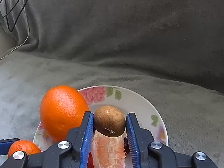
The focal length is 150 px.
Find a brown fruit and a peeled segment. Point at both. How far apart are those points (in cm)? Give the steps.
Brown fruit: at (109, 121), depth ~ 11.6 cm
Peeled segment: at (110, 164), depth ~ 13.1 cm
Gap across the image ~ 5.1 cm
Depth gap = 13.1 - 11.6 = 1.5 cm
Distance = sqrt(gap across the image**2 + depth gap**2) = sqrt(5.1**2 + 1.5**2) = 5.3 cm
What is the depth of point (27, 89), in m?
0.30
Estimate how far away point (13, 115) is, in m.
0.26
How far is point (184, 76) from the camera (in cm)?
23.7
